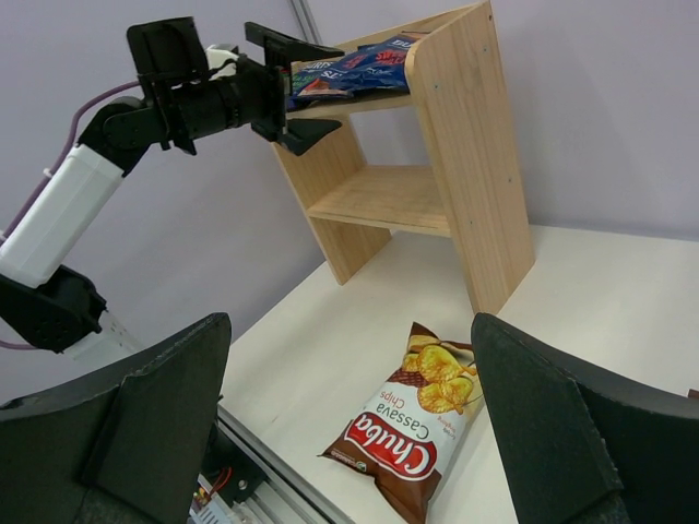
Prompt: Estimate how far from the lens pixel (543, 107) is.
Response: It's about 30.9 in away.

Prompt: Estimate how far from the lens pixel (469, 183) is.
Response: It's about 25.3 in away.

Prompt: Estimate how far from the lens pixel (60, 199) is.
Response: It's about 17.7 in away.

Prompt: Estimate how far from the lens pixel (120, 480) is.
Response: It's about 3.2 in away.

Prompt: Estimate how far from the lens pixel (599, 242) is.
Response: It's about 32.7 in away.

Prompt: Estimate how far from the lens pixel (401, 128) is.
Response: It's about 39.8 in away.

